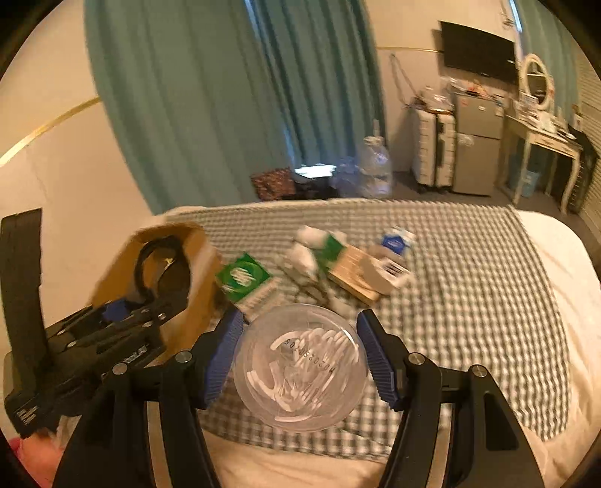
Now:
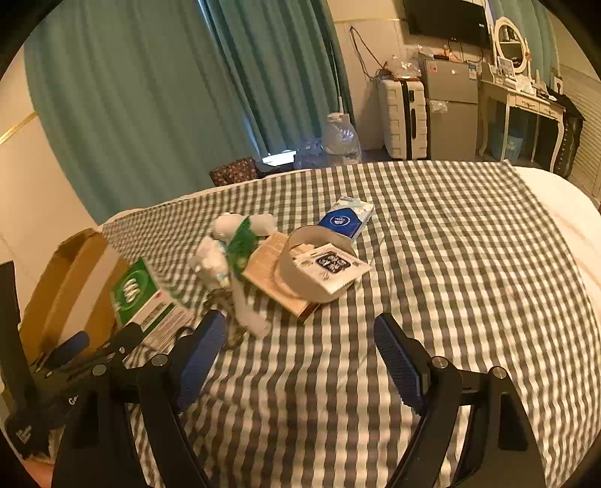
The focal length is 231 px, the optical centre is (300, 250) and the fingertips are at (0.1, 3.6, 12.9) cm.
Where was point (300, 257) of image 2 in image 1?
[375, 265]
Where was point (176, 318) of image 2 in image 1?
[275, 301]
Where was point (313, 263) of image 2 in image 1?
[382, 269]
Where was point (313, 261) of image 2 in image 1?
[382, 268]
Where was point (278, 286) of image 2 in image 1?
[358, 282]
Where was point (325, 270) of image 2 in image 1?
[390, 274]
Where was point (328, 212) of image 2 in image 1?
[385, 237]
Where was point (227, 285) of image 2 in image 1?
[315, 280]
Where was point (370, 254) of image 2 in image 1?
[411, 267]
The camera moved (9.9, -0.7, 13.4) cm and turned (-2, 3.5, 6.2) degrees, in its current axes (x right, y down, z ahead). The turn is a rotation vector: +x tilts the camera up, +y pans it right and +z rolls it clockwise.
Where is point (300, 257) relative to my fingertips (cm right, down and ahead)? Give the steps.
Same point in image 1: (375, 265)
Lens distortion: small
With the camera's turn undone = (375, 265) rotated by (2, -3.5, -6.2) degrees = (360, 249)
Parallax in x = 360 − 300 = 60 px
Pixels from centre = 360 − 300 = 60 px
Depth = (focal length × move right − pixels from centre × move ahead) / parallax = (231 × 9.9 − 60 × 13.4) / 60 = (2286.9 − 804) / 60 = 1482.9 / 60 = 24.7 cm
Right of the camera = (x − centre x) × depth / focal length = (300 − 300) × 24.7 / 231 = 0.0 cm
Down from the camera = (y − centre y) × depth / focal length = (257 − 250) × 24.7 / 231 = 0.7 cm
From the fingertips = (right, down, depth) − fingertips = (0.0, 0.7, 24.7) − (0.1, 3.6, 12.9) = (-0.1, -2.9, 11.8) cm
Between the fingers? no
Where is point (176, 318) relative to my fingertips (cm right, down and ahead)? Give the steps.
Same point in image 1: (275, 301)
Lens distortion: too large to triangulate
Depth by eye ≈ 25.3 cm
Right of the camera ≈ -15.7 cm
Down from the camera ≈ 8.6 cm
From the fingertips = (right, down, depth) − fingertips = (-15.7, 8.6, 25.3) − (0.1, 3.6, 12.9) = (-15.8, 5.0, 12.4) cm
Between the fingers? no
